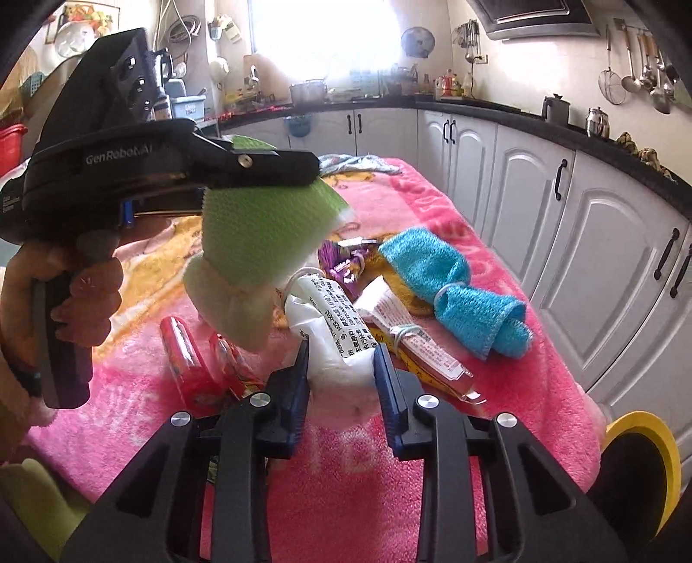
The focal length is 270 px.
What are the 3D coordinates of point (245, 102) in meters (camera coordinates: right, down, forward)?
(-0.728, -1.341, 1.521)

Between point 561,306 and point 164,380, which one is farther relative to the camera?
point 561,306

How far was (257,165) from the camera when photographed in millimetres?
99

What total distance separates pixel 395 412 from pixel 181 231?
1.586 ft

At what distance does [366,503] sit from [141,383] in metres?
0.211

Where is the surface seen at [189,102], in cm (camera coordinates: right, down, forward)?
(-82.0, -96.4, 97.9)

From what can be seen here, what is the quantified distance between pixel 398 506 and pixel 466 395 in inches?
3.17

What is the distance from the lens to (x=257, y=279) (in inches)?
5.42

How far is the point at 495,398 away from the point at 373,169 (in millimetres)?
543

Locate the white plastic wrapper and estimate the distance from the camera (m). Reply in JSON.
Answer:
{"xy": [333, 342], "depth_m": 0.125}

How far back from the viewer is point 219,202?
120 mm

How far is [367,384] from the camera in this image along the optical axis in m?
0.112

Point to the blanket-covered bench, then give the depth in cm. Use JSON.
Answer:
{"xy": [498, 390], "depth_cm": 15.9}

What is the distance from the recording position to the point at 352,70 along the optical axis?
5.134 feet

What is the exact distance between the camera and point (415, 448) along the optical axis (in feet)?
0.212

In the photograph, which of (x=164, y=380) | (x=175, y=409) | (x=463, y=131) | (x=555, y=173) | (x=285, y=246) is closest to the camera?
(x=285, y=246)

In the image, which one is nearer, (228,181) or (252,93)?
(228,181)

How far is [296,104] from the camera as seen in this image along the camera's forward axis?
1.365 meters

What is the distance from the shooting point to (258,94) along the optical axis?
4.982 feet
